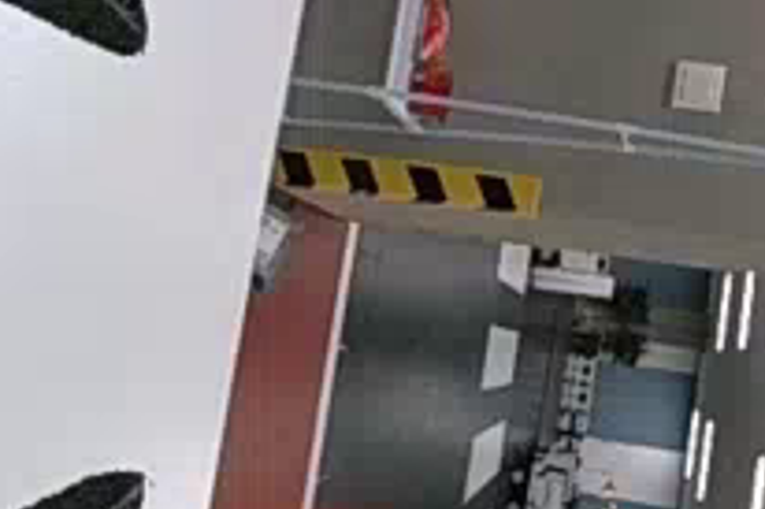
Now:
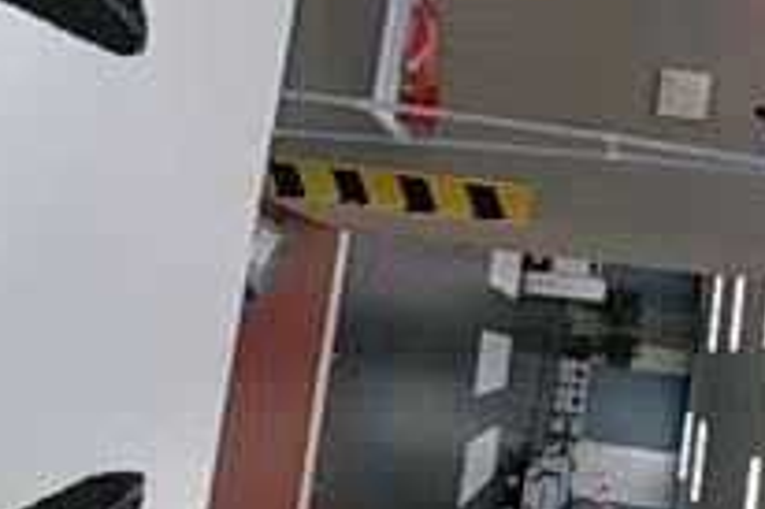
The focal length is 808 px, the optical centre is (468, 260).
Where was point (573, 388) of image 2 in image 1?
[580, 384]
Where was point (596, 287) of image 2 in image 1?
[603, 284]
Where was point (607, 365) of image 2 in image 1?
[614, 363]
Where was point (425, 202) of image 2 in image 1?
[435, 193]
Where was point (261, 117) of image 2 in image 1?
[273, 91]
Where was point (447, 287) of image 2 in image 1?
[456, 281]
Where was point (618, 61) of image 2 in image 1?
[632, 52]
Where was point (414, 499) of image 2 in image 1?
[418, 494]
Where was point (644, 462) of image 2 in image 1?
[649, 460]
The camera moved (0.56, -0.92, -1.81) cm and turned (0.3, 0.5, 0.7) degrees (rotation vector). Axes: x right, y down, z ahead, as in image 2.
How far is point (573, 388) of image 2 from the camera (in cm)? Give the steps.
Same point in image 1: (580, 384)
Lens distortion: small
Corrected for the turn = (580, 384) rotated by (-0.3, -0.5, -0.7) degrees = (574, 387)
Parallax in x = 574 - 573 = 1 px, too small to triangulate
Depth ≈ 1460.8 cm
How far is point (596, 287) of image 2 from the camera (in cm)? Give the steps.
Same point in image 1: (603, 284)
Lens distortion: small
Corrected for the turn = (603, 284) rotated by (-0.3, -0.5, -0.7) degrees = (596, 287)
Parallax in x = 596 - 596 = 0 px, too small to triangulate
Depth ≈ 927.1 cm
